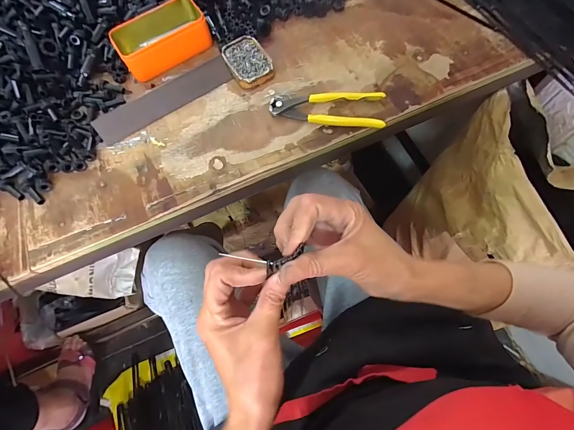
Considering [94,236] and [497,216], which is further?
[497,216]

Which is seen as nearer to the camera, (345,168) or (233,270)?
(233,270)

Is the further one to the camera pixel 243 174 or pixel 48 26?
pixel 48 26

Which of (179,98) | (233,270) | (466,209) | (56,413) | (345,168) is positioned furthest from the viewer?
(345,168)

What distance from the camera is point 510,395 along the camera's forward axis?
0.220 metres

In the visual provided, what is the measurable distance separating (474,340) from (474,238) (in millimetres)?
169

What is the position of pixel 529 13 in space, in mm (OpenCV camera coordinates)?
(377, -314, 465)

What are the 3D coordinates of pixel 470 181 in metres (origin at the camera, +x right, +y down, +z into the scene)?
(0.334, -0.061, 0.544)

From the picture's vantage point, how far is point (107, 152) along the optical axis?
44.3 cm

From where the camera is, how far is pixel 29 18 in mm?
468

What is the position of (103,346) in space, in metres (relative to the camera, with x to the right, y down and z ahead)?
(-0.614, 0.441, 1.000)

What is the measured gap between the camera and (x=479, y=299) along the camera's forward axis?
11.34 inches

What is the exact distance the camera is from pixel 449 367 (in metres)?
0.407

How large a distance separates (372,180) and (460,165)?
0.616m

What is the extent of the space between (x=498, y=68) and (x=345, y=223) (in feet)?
1.289

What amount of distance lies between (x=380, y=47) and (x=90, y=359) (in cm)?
105.2

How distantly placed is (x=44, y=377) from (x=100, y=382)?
0.203m

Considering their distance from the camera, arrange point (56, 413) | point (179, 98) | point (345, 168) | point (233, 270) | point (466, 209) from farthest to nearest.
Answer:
point (345, 168) > point (56, 413) > point (466, 209) > point (179, 98) > point (233, 270)

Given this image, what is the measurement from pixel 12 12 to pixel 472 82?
712mm

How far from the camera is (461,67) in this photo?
44.5 cm

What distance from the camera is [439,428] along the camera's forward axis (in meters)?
0.213

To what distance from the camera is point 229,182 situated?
1.359 ft

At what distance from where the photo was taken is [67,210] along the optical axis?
41.5 cm
